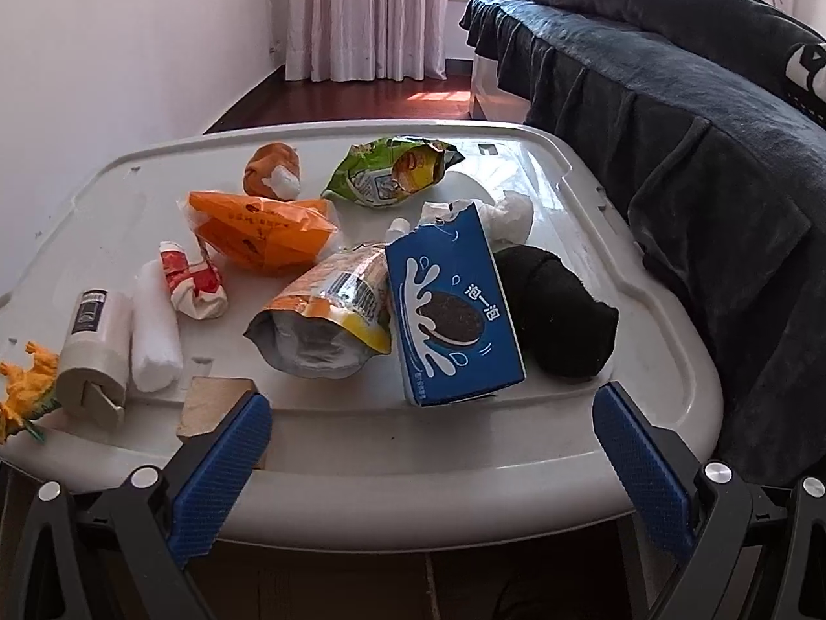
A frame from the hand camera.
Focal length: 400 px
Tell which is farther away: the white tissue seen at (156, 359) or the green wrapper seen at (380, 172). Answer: Ranking the white tissue seen at (156, 359) and the green wrapper seen at (380, 172) by depth, the farther comes out as the green wrapper.
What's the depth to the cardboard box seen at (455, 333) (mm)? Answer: Relative to the camera, the cardboard box seen at (455, 333) sits at a depth of 163 millimetres.
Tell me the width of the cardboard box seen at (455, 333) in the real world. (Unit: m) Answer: A gripper closing on the cardboard box seen at (455, 333) needs an opening of about 0.048 metres.
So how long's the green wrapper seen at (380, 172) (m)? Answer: In real life, the green wrapper seen at (380, 172) is about 0.121 metres long.
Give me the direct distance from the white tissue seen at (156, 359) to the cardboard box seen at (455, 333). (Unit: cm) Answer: The 3D distance between the white tissue seen at (156, 359) and the cardboard box seen at (455, 333) comes to 16.8 centimetres.
